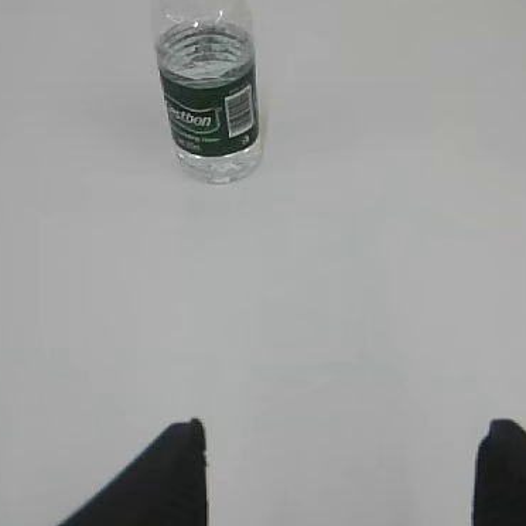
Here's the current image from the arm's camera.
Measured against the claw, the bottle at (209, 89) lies left.
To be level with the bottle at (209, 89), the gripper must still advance 31.1 centimeters.
